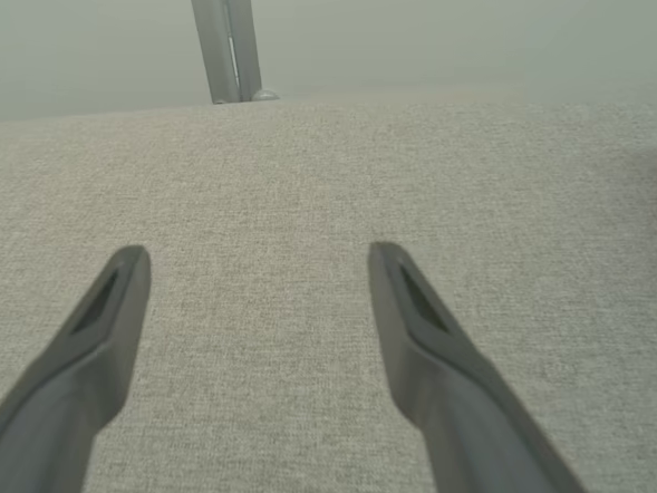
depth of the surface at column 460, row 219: 10 inches
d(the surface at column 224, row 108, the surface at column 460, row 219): 8 inches
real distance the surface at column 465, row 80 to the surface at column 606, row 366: 20 inches
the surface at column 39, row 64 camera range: 25 inches
